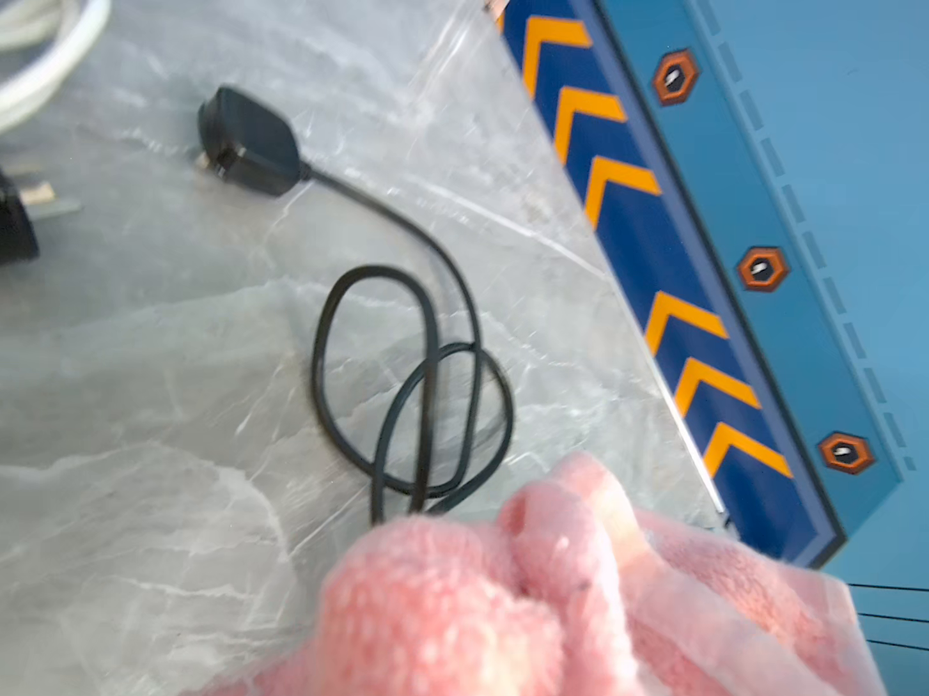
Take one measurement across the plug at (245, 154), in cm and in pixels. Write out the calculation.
Actual span ≈ 4.3 cm
Edges: (230, 180), (272, 110)
Span in pixels = √((272 - 230)² + (180 - 110)²) = 82 px
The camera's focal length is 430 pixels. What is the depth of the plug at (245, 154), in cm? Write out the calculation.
Distance = focal length × actual span / span in pixels = 430 × 4.3 / 82 = 22.5 cm
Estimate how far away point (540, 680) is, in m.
0.067
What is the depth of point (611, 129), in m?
0.486
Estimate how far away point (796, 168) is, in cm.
39.0
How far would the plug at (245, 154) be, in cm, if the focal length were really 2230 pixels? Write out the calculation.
Distance = focal length × actual span / span in pixels = 2230 × 4.3 / 82 = 116.9 cm
